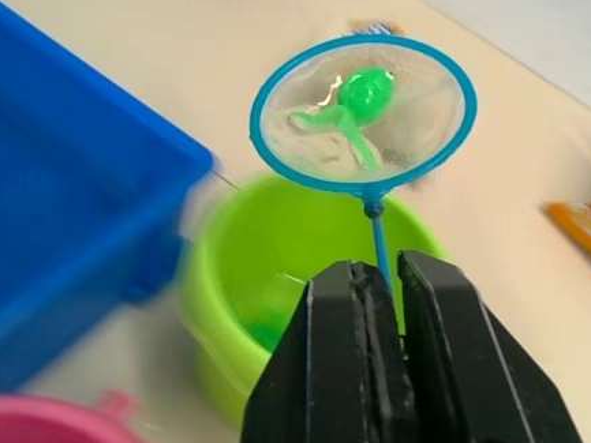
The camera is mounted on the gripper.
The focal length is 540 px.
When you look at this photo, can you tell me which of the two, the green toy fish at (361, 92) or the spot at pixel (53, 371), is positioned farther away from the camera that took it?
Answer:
spot at pixel (53, 371)
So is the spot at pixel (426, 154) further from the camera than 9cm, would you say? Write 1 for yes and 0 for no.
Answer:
1
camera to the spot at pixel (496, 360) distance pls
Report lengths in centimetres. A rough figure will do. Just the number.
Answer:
6
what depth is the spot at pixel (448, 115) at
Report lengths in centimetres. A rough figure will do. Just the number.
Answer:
17
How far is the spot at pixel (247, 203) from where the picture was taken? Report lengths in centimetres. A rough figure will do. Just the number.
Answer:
23
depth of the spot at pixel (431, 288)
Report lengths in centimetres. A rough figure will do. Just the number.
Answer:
7
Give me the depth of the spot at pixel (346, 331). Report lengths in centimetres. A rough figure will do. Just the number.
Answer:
7
